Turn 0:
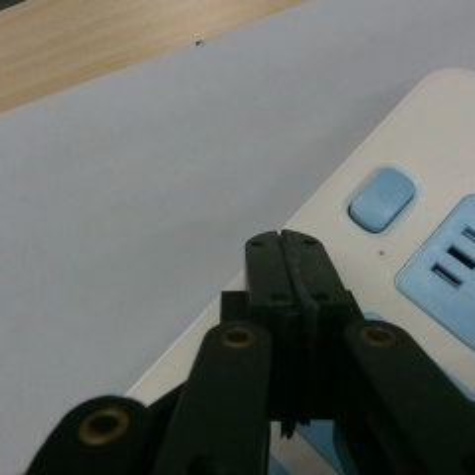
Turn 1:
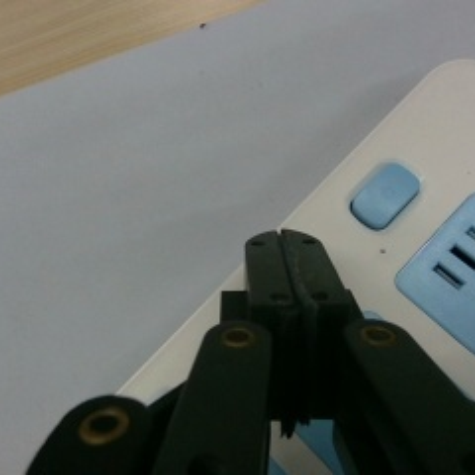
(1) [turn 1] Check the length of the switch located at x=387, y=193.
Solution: 1.8 centimeters
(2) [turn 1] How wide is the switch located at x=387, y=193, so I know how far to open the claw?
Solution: 1.2 centimeters
